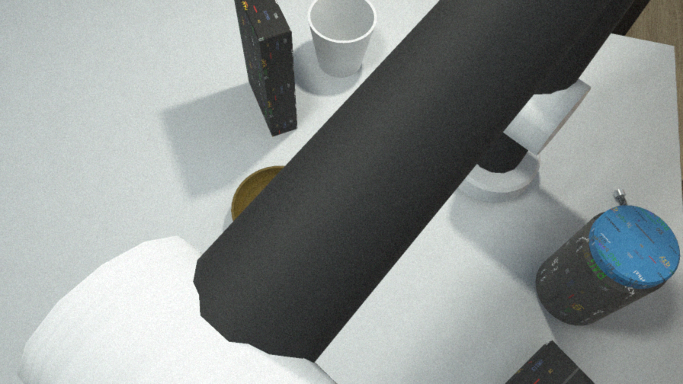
**depth from camera for the jar at (607, 265)
Measure in cm. A rough figure will do. Reply in plain English.**
48 centimetres from the camera.

**Say which is more distant from the camera: the box at (269, 62) or the cup at (341, 27). Reply in plain English.**
The cup is more distant.

**Does point (198, 41) lie farther from the camera than point (155, 372)? Answer yes or no.**
Yes

